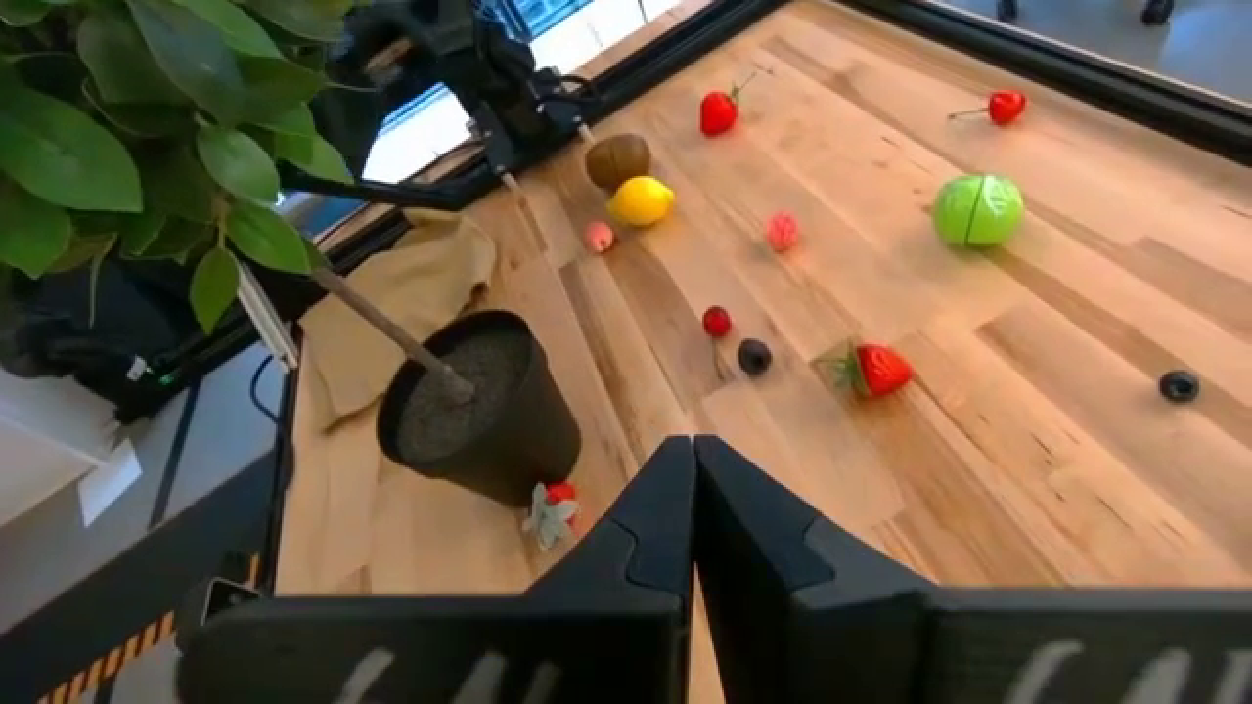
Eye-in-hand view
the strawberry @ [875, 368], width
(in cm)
3.4 centimeters
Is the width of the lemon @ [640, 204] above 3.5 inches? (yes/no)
No
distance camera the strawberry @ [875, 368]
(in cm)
36.3 centimeters
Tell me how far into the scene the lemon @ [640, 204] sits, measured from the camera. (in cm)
55.7 centimeters
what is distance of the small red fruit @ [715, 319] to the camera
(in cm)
45.9 centimeters
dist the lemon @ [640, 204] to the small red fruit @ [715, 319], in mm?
154 millimeters
